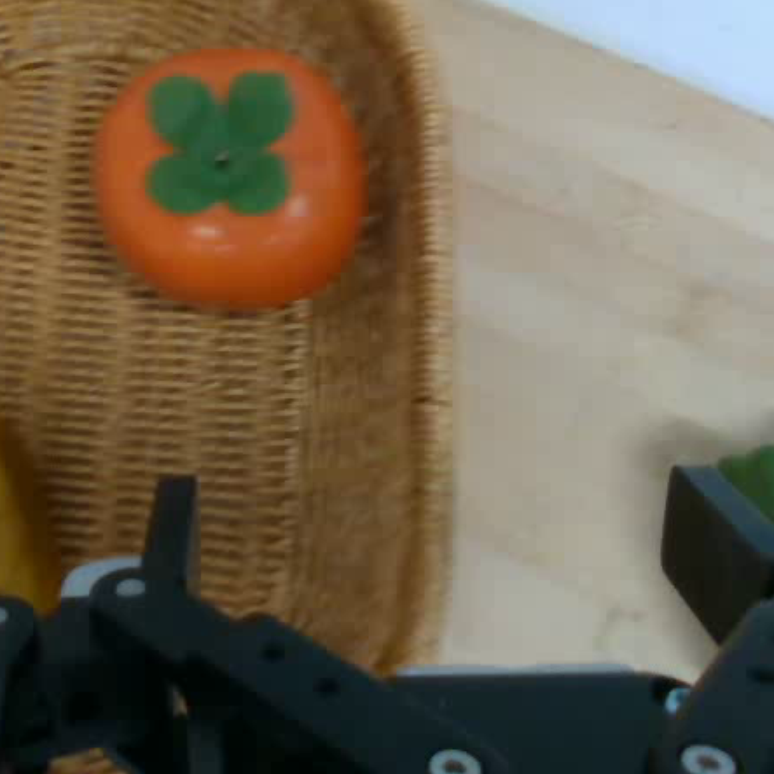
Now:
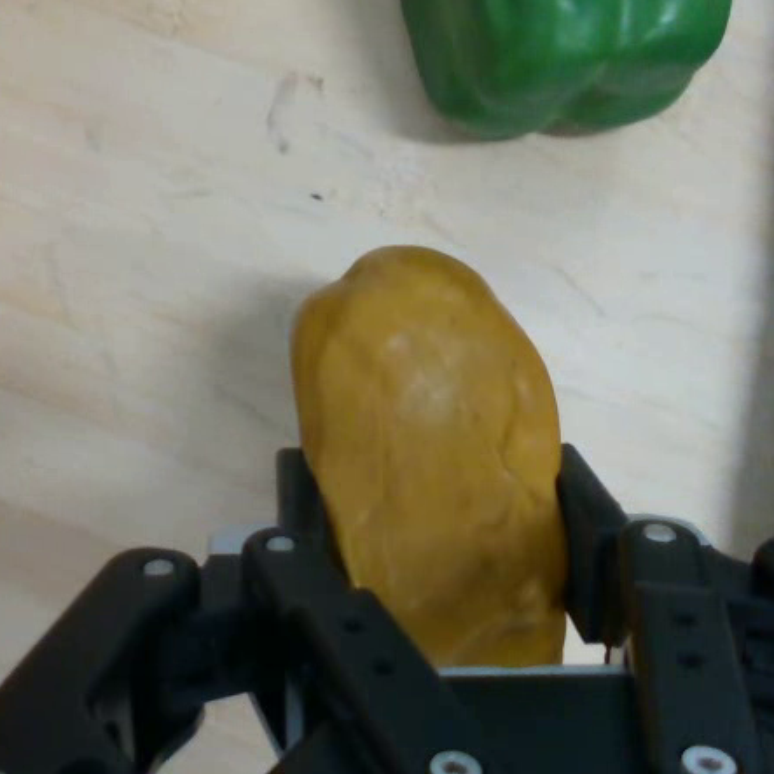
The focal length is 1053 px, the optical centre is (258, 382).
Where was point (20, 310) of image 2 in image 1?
hidden
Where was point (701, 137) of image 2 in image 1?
out of view
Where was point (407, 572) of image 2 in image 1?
out of view
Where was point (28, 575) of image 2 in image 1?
out of view
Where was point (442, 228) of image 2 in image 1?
hidden
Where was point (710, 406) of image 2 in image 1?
out of view
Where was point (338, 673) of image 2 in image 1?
on the gripper
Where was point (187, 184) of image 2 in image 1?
hidden
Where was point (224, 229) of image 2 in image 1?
hidden
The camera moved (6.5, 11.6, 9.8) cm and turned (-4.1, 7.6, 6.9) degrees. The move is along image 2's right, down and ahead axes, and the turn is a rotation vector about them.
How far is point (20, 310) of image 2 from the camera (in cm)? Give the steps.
In image 1: hidden, so can't triangulate
Depth ≈ 25.8 cm
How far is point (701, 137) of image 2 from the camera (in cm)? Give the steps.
In image 1: out of view, so can't triangulate
Depth ≈ 26.5 cm
